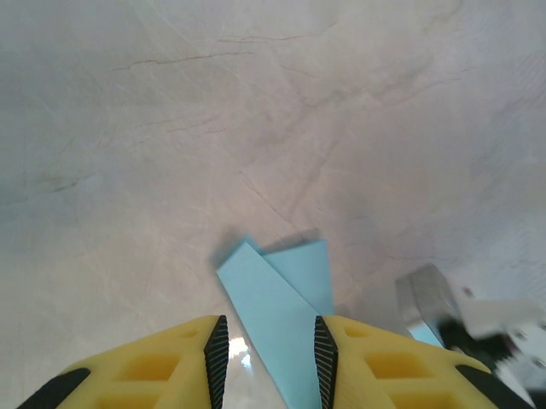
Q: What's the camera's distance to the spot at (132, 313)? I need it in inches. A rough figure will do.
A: The spot at (132, 313) sits about 6 inches away.
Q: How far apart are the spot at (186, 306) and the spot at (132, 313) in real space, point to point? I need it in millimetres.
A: The distance is about 25 millimetres.
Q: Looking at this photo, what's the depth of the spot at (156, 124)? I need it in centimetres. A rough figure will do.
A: 15 centimetres.
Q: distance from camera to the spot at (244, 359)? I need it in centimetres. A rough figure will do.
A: Around 18 centimetres.
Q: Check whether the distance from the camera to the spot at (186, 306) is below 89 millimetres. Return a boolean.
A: False
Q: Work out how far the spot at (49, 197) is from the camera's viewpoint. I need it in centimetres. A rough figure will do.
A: 13 centimetres.
